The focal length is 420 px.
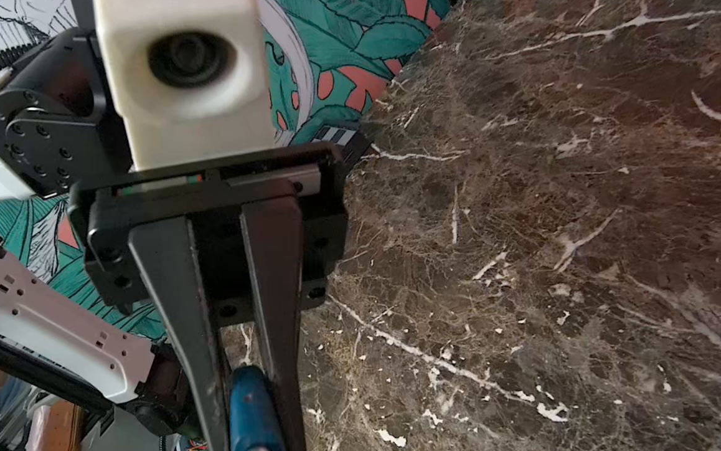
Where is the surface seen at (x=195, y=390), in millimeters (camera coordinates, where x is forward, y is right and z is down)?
(109, -47, 44)

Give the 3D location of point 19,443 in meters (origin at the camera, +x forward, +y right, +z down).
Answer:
(0.911, -0.895, 0.537)

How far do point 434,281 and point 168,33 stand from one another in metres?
0.426

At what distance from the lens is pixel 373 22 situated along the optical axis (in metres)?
0.819

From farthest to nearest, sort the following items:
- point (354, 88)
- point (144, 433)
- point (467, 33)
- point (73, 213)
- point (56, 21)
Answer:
point (354, 88)
point (467, 33)
point (144, 433)
point (56, 21)
point (73, 213)

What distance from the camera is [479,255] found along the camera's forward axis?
0.467 meters

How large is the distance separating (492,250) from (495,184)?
86 millimetres

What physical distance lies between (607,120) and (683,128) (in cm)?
6.4

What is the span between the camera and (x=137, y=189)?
0.442 feet

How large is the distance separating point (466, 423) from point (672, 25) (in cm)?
42.9

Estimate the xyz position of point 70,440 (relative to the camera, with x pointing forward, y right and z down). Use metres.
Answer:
(0.694, -0.562, 0.392)

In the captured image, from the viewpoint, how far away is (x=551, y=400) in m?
0.348

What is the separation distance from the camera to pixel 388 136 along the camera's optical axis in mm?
710

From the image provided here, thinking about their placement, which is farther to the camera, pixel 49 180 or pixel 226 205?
pixel 49 180

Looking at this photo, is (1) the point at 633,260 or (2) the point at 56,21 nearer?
(1) the point at 633,260

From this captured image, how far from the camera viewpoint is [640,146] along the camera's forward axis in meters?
0.444

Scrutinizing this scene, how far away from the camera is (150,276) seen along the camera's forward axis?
0.119 meters

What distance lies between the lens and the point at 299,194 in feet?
0.532

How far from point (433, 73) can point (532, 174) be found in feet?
1.016

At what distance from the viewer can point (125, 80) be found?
3.37 inches

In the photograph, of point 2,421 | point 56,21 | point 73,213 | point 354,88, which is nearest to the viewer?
point 73,213

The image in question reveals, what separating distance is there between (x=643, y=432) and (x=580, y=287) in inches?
4.50

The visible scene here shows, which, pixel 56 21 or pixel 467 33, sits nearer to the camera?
pixel 56 21
